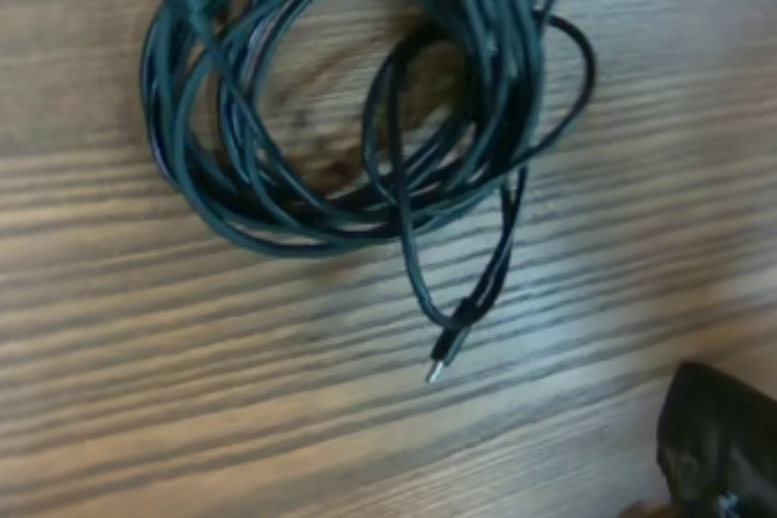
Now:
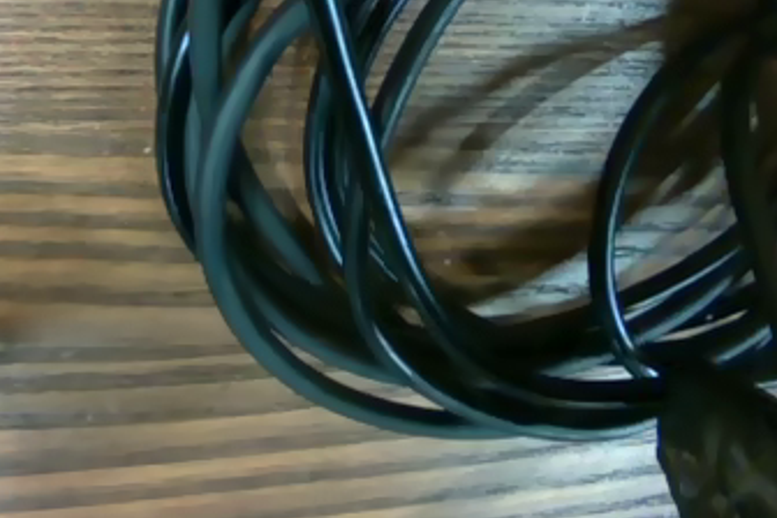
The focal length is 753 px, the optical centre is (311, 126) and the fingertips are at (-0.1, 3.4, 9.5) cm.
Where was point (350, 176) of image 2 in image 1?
[242, 135]
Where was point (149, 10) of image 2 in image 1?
[134, 74]
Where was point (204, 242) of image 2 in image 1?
[181, 179]
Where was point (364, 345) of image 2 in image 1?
[272, 217]
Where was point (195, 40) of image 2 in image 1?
[159, 84]
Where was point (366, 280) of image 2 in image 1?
[267, 187]
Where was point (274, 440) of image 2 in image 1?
[230, 288]
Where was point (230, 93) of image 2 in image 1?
[181, 105]
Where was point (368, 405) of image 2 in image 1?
[281, 247]
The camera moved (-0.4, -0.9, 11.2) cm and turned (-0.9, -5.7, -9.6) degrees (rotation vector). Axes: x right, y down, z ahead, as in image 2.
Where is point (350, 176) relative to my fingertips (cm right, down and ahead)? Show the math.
In image 1: (242, 135)
Lens distortion: small
Corrected for the turn = (242, 135) rotated by (0.9, 5.7, 9.6) degrees = (317, 118)
Parallax in y = 118 - 176 = -58 px
Pixels from centre = 118 - 126 = -8 px
Depth = (focal length * move down - pixels from centre * move ahead) / parallax = (753 * (-0.9) - (-8) * 11.2) / (-58) = (-677.7 - (-89.6)) / (-58) = -588.1 / (-58) = 10.1 cm
Right of the camera = (x - centre x) * depth / focal length = (350 - 311) * 10.1 / 753 = 0.5 cm
Down from the camera = (y - centre y) * depth / focal length = (176 - 126) * 10.1 / 753 = 0.7 cm
From the fingertips = (right, down, depth) - fingertips = (0.5, 0.7, 10.1) - (-0.1, 3.4, 9.5) = (0.6, -2.7, 0.6) cm
Is that point where the fingertips would close? no
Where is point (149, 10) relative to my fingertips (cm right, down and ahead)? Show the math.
In image 1: (134, 74)
Lens distortion: small
Corrected for the turn = (134, 74) rotated by (0.9, 5.7, 9.6) degrees = (223, 41)
Parallax in x = 223 - 149 = 74 px
Pixels from centre = 223 - 311 = -88 px
Depth = (focal length * move right - pixels from centre * move ahead) / parallax = (753 * (-0.4) - (-88) * 11.2) / 74 = (-301.2 - (-985.6)) / 74 = 684.4 / 74 = 9.2 cm
Right of the camera = (x - centre x) * depth / focal length = (149 - 311) * 9.2 / 753 = -2.0 cm
Down from the camera = (y - centre y) * depth / focal length = (10 - 126) * 9.2 / 753 = -1.4 cm
From the fingertips = (right, down, depth) - fingertips = (-2.0, -1.4, 9.2) - (-0.1, 3.4, 9.5) = (-1.9, -4.8, -0.3) cm
Is that point where the fingertips would close? no
